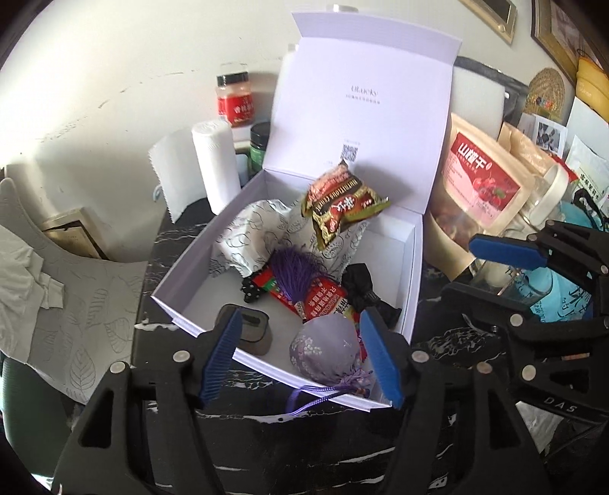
Input: Estimate the real-world distance between the red jar at (235, 98) and the dark jar at (259, 147). (in centimeters) Tell me briefly.
Output: Looks like 12cm.
Input: Which one is less deep in the scene, the lavender sachet at (327, 355) or the white gift box at (413, 267)? Answer in a sentence.
Output: The lavender sachet sits closer.
Input: Find the real distance, not the image one, between the white gift box at (413, 267) and the paper towel roll at (214, 164). (in centimeters) Answer in a sentence.
Output: My estimate is 27cm.
Input: I want to know how far the dark jar at (259, 147) is from the camera. (in centimeters) Tell me briefly.
Output: About 36cm from the camera.
Input: What's the z-distance of the spot at pixel (155, 182) from the camera? (in centimeters) Tell me briefly.
Output: 51cm.
Input: Give the depth of the red-green snack packet at (338, 203) relative to the camera. (in centimeters) Tell me briefly.
Output: Roughly 22cm.
